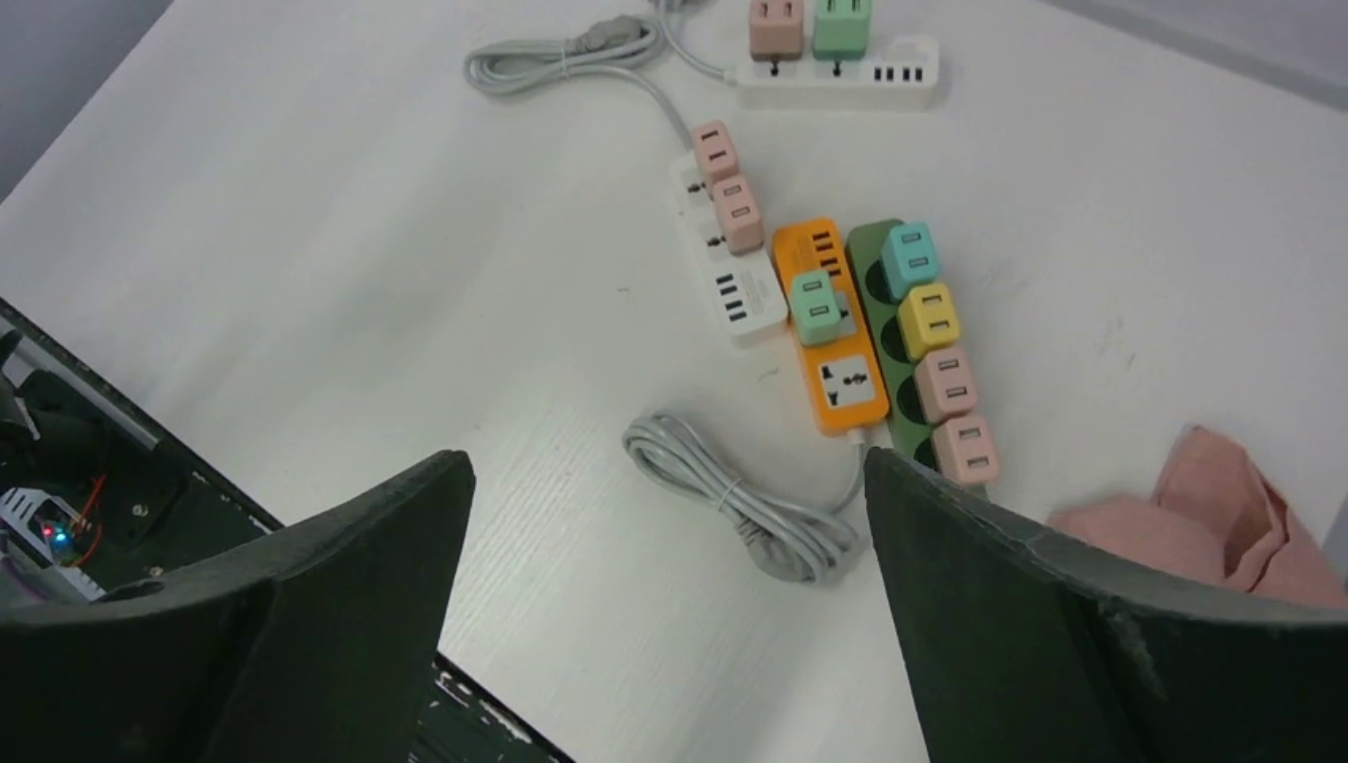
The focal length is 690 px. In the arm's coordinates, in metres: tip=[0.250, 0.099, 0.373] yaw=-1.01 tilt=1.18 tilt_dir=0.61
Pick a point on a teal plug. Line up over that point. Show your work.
Teal plug: pixel (913, 255)
Going straight down, the gripper lands at: (738, 548)
Gap right in the picture: about 0.123 m
Gap up in the picture: about 0.180 m
Picture right, in the arm's axes = (cos(yaw), sin(yaw)) = (cos(-1.01), sin(-1.01)) = (0.532, -0.847)
Picture up, in the arm's axes = (-sin(yaw), cos(yaw)) = (0.847, 0.532)
Move = gap right * picture right + gap up * picture up = 0.123 * (0.532, -0.847) + 0.180 * (0.847, 0.532) = (0.218, -0.008) m
New position = tip + move = (0.250, 0.099) + (0.218, -0.008) = (0.468, 0.091) m
Distance to move = sqrt(0.218^2 + (-0.008)^2) = 0.218 m
Already lined up (within 0.02 m)? 0.218 >= 0.02, so no
